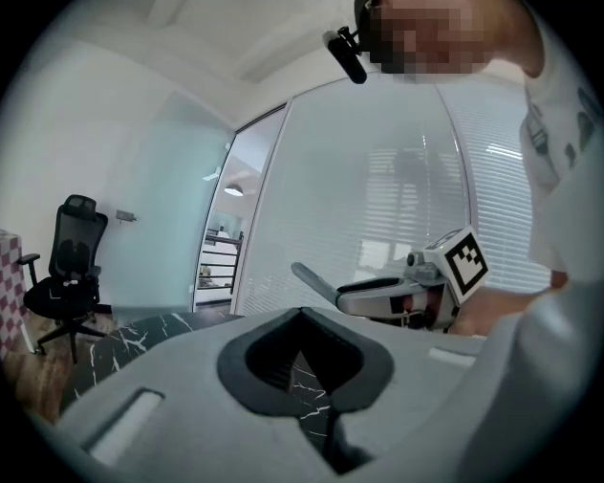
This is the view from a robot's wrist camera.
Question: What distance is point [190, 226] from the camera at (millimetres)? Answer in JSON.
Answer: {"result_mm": 1328}

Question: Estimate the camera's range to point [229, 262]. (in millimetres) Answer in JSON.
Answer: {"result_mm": 2081}

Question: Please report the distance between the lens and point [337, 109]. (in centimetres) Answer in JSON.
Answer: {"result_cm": 70.9}

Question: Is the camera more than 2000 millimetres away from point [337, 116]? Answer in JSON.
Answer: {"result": false}

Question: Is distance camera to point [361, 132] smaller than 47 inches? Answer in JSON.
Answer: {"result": true}

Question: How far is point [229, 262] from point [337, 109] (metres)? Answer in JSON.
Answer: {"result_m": 2.245}

